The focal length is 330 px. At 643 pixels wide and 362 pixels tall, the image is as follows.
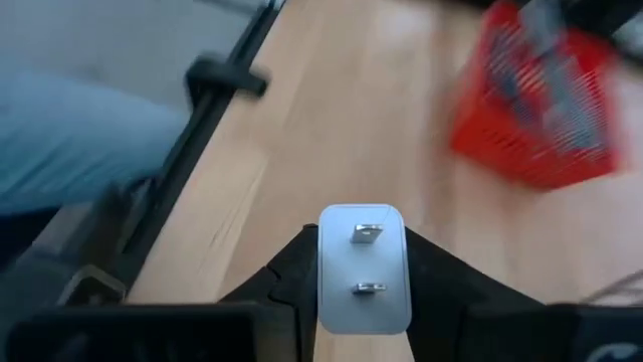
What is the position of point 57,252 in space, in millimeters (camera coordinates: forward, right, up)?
(127, -105, -28)

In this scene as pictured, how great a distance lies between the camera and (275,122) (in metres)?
0.25

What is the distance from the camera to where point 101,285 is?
138mm

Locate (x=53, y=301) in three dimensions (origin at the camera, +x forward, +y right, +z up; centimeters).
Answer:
(11.7, -9.8, -4.3)

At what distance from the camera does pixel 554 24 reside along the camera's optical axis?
0.27m

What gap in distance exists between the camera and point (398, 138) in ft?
0.86

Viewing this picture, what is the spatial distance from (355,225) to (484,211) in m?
0.19

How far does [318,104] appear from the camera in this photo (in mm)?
265

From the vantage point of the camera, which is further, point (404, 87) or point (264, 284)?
point (404, 87)

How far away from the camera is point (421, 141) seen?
267 millimetres

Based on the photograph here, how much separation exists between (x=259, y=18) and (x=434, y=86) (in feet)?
0.58

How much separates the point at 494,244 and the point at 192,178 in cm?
21.3

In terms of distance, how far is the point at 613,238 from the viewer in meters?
0.26

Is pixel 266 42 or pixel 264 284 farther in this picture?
pixel 266 42

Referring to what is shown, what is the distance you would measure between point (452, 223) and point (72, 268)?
21.9 cm

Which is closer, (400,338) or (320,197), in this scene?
(400,338)

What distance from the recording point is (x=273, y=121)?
0.807 ft
